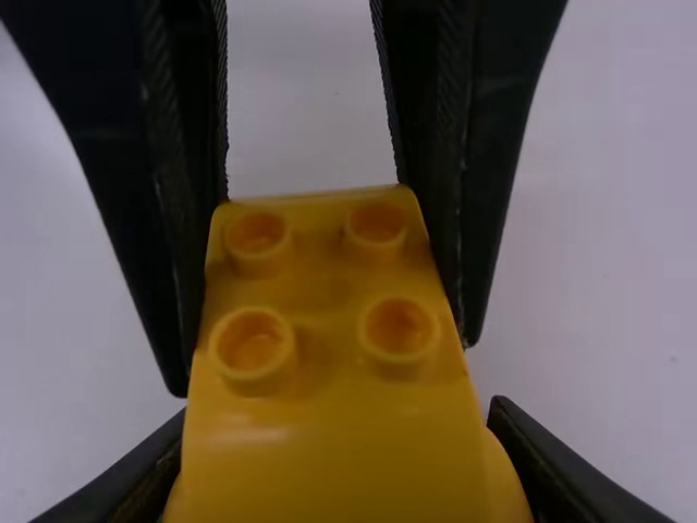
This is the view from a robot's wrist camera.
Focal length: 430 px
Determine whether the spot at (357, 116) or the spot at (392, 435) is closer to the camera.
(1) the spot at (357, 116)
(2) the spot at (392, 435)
2
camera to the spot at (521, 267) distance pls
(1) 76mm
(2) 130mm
2
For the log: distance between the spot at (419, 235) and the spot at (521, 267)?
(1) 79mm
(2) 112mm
1
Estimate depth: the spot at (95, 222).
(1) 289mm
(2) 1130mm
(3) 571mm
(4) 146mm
4
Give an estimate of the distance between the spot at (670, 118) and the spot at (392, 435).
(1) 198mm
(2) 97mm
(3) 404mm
1
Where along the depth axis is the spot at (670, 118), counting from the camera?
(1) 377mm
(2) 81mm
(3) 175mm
3
